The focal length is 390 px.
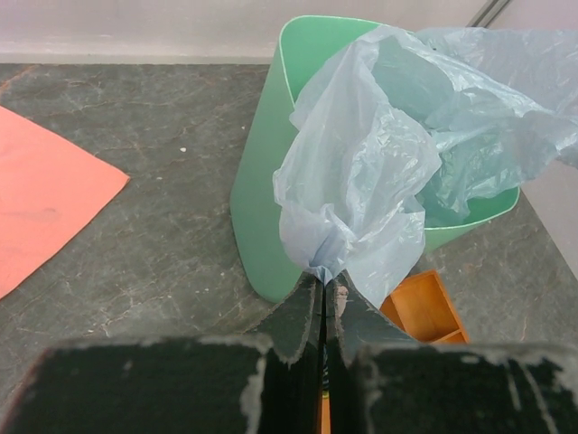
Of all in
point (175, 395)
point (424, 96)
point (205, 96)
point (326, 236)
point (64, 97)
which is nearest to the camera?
point (175, 395)

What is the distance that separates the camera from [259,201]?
39.0 cm

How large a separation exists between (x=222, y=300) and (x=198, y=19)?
1.324 ft

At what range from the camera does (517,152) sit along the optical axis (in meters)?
0.28

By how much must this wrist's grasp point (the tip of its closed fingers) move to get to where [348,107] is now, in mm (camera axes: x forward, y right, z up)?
(23, 12, 68)

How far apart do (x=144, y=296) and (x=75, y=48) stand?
0.35m

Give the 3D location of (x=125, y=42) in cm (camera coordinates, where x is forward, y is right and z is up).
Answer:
(57.0, -22.7, 24.3)

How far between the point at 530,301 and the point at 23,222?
72.8 cm

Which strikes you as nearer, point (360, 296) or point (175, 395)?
point (175, 395)

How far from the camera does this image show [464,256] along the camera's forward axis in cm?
62.2

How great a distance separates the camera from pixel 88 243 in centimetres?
44.4

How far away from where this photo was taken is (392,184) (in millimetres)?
163

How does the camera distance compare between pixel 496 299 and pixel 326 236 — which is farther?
pixel 496 299

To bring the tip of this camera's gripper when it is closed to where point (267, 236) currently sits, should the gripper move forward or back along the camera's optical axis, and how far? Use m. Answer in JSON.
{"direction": "forward", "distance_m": 0.239}

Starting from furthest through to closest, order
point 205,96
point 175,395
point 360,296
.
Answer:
point 205,96 → point 360,296 → point 175,395

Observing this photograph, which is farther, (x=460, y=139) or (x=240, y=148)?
(x=240, y=148)

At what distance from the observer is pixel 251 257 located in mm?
445

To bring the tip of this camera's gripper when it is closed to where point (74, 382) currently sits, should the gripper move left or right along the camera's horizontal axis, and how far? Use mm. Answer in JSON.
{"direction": "left", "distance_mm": 31}

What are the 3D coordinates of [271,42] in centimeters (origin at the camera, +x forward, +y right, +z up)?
(66.4, -2.8, 29.5)

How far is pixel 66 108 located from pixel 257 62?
0.966 ft

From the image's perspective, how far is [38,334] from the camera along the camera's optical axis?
393mm

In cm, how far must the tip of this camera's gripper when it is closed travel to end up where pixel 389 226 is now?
3.6

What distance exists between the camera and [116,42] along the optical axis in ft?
1.86

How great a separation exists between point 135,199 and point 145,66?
0.22m

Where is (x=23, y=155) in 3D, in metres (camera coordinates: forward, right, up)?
(0.459, -0.291, 0.068)

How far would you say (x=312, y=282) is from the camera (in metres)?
0.12

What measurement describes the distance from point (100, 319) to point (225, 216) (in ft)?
0.59
